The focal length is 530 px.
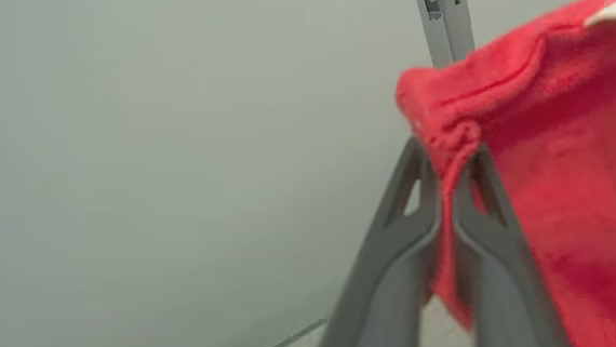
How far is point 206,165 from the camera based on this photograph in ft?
2.142

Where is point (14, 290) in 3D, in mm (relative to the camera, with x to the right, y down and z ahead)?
(-315, 125, 668)

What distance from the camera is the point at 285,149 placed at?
0.670m

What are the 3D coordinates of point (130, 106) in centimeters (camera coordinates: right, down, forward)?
(-18.0, -7.2, 59.3)

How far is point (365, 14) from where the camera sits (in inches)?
23.81

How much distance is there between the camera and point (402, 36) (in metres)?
0.633

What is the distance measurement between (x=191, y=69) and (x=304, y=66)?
120mm

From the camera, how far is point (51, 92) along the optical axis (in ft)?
1.858

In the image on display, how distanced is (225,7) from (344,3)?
5.08 inches

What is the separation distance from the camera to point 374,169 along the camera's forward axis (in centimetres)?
72.0

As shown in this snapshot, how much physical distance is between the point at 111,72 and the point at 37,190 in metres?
0.150

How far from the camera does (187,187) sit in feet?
2.165

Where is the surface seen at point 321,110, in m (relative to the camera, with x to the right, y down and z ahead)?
(0.017, -0.078, 0.656)

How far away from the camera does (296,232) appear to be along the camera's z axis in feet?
2.413

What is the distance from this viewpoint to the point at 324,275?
0.785 meters

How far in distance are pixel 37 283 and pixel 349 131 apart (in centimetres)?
38.8
